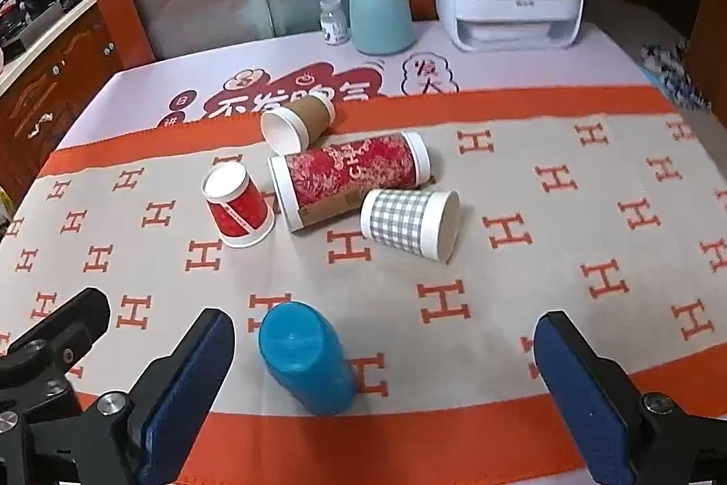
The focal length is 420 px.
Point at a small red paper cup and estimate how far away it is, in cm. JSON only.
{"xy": [241, 214], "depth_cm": 44.9}
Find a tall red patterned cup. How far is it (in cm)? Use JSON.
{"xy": [322, 183], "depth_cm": 43.9}
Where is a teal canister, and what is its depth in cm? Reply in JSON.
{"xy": [383, 28], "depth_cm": 70.3}
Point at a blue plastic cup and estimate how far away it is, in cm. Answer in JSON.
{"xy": [298, 343], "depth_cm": 28.6}
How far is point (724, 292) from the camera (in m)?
0.36
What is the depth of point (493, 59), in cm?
71.0
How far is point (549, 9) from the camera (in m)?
0.64
